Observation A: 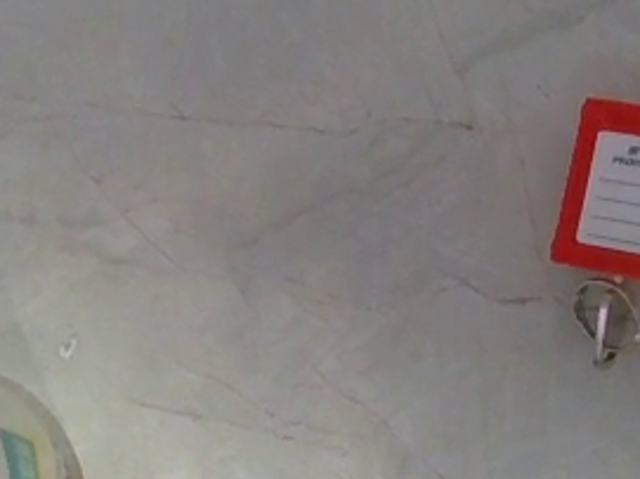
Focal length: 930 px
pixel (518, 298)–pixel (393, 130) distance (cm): 6.4
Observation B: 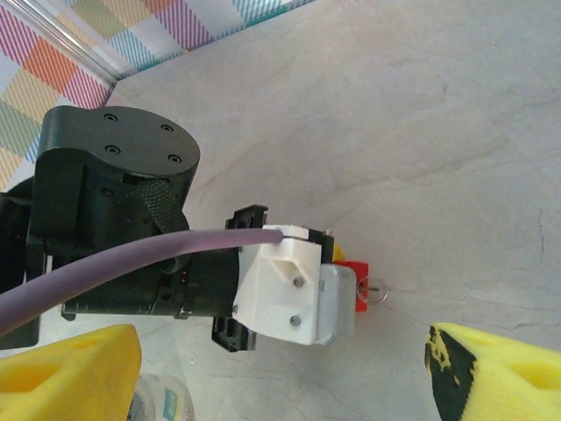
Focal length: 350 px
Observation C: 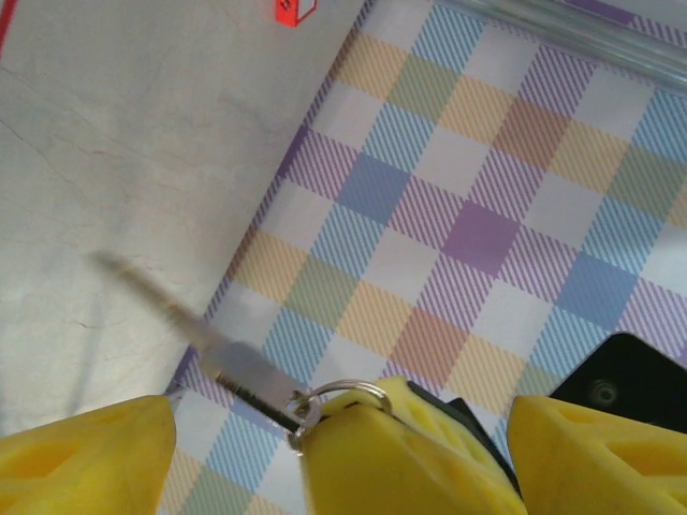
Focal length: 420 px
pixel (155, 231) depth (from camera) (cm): 36.6
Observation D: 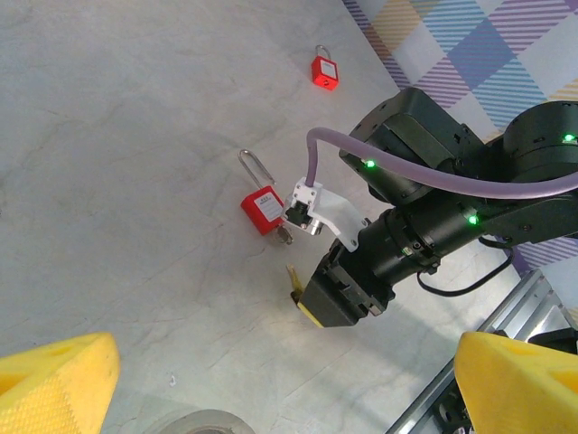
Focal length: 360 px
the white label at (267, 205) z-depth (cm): 40.2
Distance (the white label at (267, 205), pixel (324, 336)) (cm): 15.9
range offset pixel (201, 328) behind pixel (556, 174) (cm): 13.6
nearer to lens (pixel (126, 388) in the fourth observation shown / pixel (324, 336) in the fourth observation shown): pixel (126, 388) in the fourth observation shown
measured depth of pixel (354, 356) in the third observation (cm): 62.2
